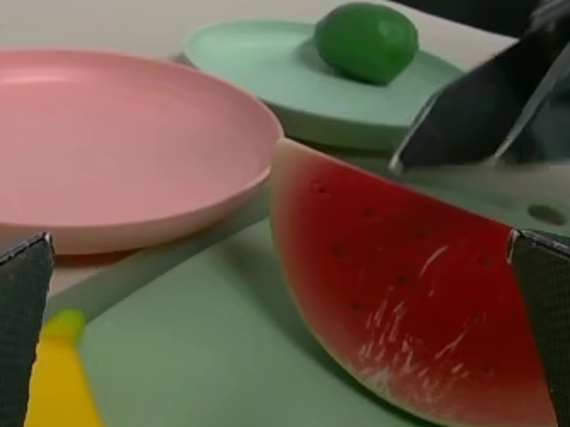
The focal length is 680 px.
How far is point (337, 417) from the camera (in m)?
0.20
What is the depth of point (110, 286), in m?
0.24
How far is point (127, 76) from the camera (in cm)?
39.8
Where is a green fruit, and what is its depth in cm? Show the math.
Position in the image: (367, 40)
Edges: (322, 19), (409, 62)
Size in the image = sqrt((409 - 322)**2 + (62 - 19)**2) = 97 px
Real size ~ 6.8 cm
Distance = focal length * real size / size in the image = 680 * 6.8 / 97 = 47.7 cm
